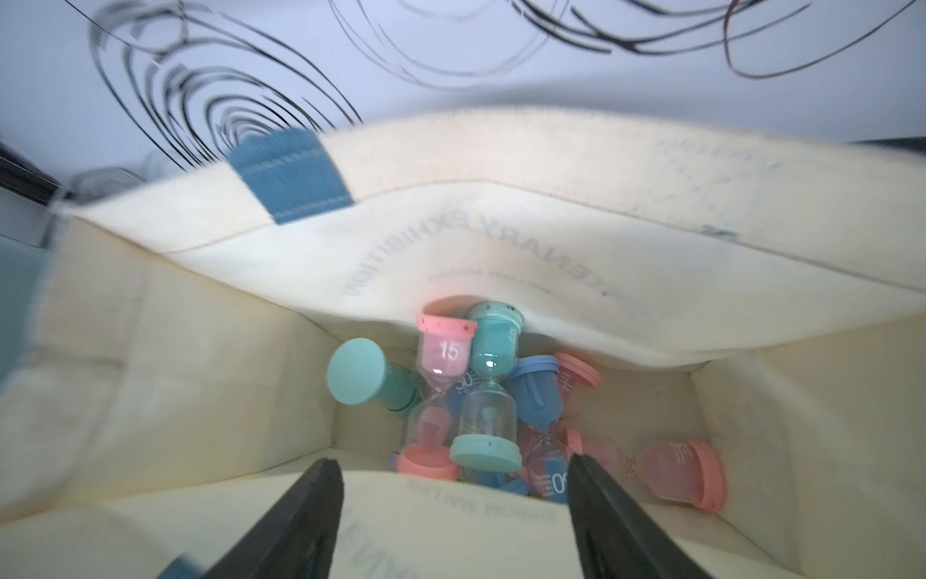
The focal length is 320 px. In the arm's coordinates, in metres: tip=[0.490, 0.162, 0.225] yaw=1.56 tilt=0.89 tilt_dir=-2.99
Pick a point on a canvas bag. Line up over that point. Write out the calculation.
Canvas bag: pixel (673, 246)
Spot straight below the gripper: (488, 457)
Error right in the picture ≈ 0.081 m
Error up in the picture ≈ 0.073 m
Picture right, in the arm's axes = (cos(yaw), sin(yaw)) = (cos(1.56), sin(1.56)) = (0.011, 1.000)
Picture up, in the arm's axes = (-sin(yaw), cos(yaw)) = (-1.000, 0.011)
Move = error right × picture right + error up × picture up = 0.081 × (0.011, 1.000) + 0.073 × (-1.000, 0.011) = (-0.072, 0.082) m
New position = tip + move = (0.490, 0.162) + (-0.072, 0.082) = (0.418, 0.244) m
Length of the move = √((-0.072)² + 0.082²) = 0.109 m
Lined up before moving (within 0.02 m)? 0.109 ≥ 0.02, so no
